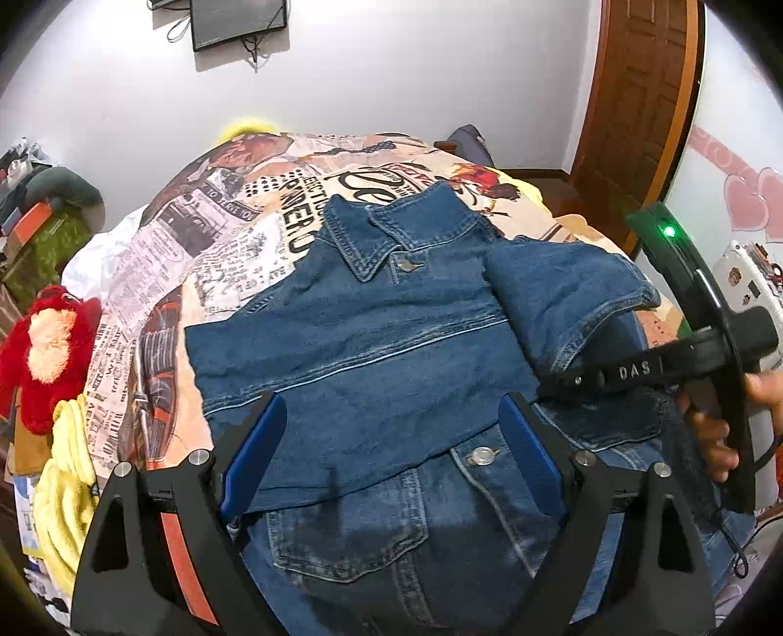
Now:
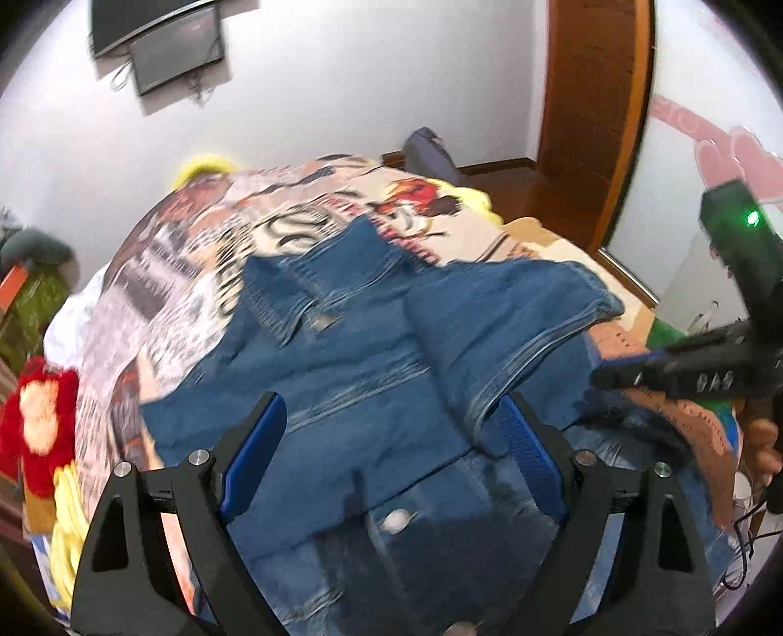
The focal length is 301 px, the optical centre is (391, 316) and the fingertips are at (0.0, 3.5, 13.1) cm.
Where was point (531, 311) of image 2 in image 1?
[597, 283]
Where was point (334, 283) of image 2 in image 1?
[416, 234]
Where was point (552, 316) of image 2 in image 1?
[612, 291]
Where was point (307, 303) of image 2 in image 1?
[392, 246]
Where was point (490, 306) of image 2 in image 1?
[563, 274]
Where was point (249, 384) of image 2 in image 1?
[322, 317]
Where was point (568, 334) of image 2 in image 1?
[624, 308]
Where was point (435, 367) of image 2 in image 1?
[517, 319]
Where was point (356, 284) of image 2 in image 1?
[436, 239]
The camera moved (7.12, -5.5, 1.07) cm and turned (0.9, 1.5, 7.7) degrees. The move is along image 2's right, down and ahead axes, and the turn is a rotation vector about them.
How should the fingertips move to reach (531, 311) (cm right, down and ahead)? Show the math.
Match in image 1: (597, 283)
Lens distortion: too large to triangulate
Estimated depth ≈ 25.9 cm
Right of the camera ≈ 13.0 cm
Down from the camera ≈ -0.4 cm
From the fingertips = (right, down, depth) - fingertips = (13.0, -0.4, 25.9) - (0.0, 3.5, 13.1) = (13.0, -3.9, 12.8) cm
Is that point where the fingertips would close? no
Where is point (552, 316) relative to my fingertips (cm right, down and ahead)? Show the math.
Match in image 1: (612, 291)
Lens distortion: too large to triangulate
Estimated depth ≈ 25.6 cm
Right of the camera ≈ 15.2 cm
Down from the camera ≈ 0.0 cm
From the fingertips = (right, down, depth) - fingertips = (15.2, 0.0, 25.6) - (0.0, 3.5, 13.1) = (15.2, -3.5, 12.5) cm
Is that point where the fingertips would close? no
